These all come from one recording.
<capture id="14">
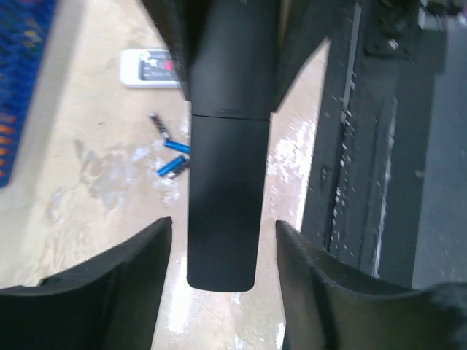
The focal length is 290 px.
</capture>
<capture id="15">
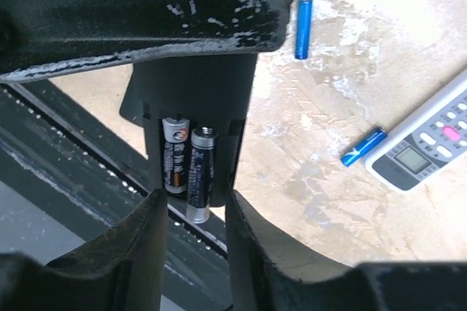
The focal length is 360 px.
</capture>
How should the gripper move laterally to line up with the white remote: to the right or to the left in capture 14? Left.
